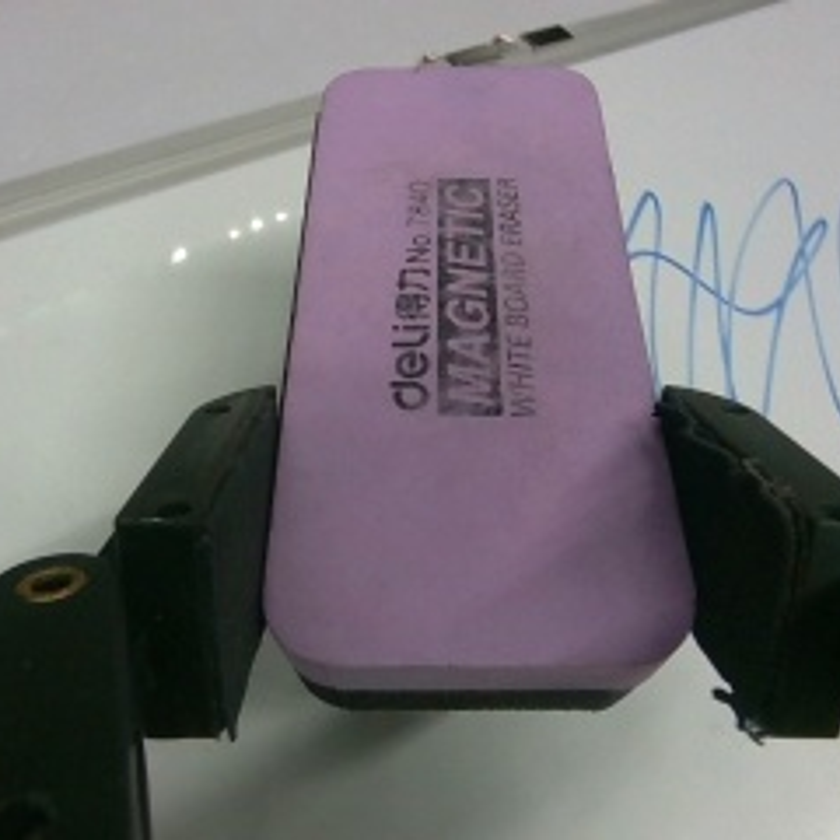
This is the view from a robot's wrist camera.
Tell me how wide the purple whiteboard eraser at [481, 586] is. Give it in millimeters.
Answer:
44mm or so.
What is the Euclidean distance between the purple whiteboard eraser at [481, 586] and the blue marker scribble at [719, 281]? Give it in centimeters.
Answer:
Estimated: 16.4cm.
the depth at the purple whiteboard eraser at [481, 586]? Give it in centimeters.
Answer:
About 8.0cm from the camera.
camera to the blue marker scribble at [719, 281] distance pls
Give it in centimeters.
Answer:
Around 21.2cm.
